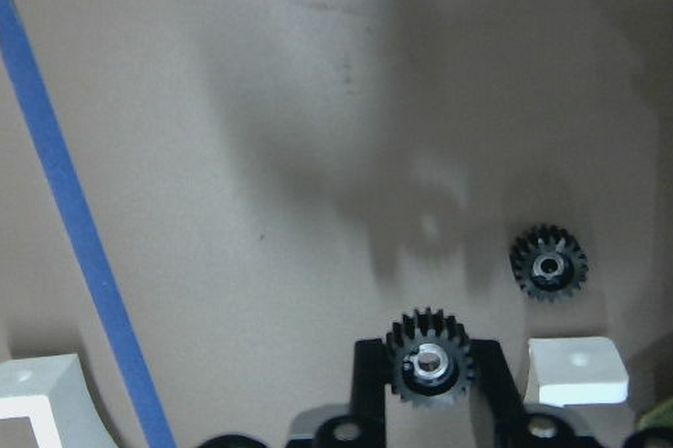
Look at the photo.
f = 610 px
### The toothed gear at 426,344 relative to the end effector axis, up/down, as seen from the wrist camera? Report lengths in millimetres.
12 mm up.

